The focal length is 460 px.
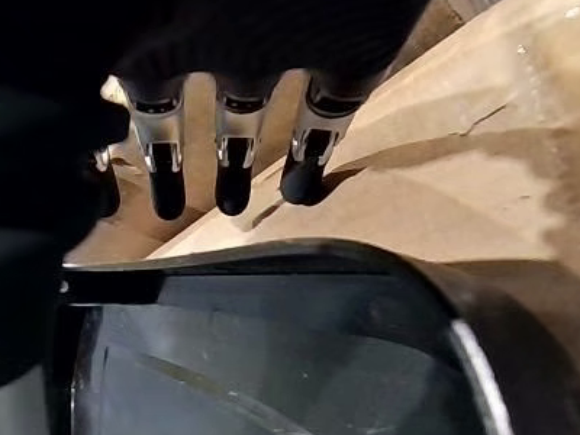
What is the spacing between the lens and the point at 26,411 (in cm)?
6.0

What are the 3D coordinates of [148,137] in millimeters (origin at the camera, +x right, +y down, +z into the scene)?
(-42, -24, 136)

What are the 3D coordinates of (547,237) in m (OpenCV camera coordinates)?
(0.052, 0.005, 0.105)

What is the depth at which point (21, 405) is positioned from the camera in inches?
2.30

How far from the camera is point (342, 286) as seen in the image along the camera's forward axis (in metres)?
0.102

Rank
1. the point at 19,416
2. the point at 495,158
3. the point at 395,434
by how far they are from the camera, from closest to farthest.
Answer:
the point at 19,416
the point at 395,434
the point at 495,158

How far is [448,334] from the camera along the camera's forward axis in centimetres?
7.4

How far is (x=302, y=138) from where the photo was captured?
0.138 metres

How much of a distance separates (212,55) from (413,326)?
6.0 cm

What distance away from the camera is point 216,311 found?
135mm

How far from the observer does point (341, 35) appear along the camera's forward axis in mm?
77

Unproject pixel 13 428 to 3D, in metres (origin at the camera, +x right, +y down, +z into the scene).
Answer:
(-0.040, 0.031, 0.059)

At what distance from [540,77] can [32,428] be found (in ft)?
0.407

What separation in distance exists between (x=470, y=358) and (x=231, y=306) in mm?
77

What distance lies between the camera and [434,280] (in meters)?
0.076

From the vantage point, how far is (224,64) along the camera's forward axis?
0.078m

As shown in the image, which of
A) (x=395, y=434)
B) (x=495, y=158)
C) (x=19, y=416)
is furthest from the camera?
(x=495, y=158)

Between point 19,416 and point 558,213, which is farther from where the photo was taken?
point 558,213

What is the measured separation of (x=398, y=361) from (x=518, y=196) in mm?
48

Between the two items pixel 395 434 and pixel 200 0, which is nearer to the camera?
pixel 200 0

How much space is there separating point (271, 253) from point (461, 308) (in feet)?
0.119

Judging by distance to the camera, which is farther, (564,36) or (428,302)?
(564,36)
